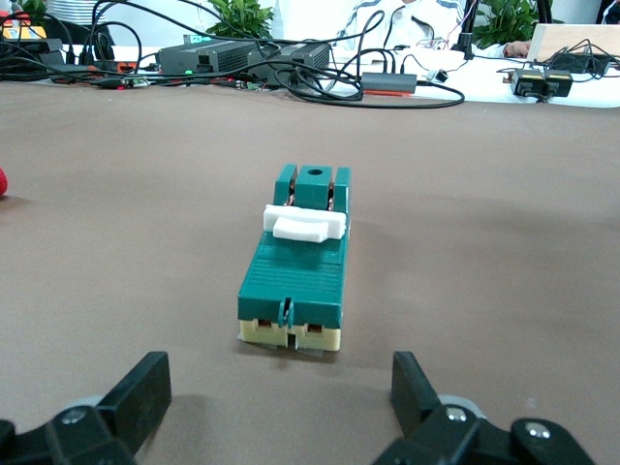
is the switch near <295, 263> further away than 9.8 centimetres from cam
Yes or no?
yes
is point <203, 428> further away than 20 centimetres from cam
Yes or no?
no
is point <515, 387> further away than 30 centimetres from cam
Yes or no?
no
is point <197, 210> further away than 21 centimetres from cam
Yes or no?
yes
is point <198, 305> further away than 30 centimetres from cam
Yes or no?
no
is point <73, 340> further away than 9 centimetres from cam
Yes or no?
yes
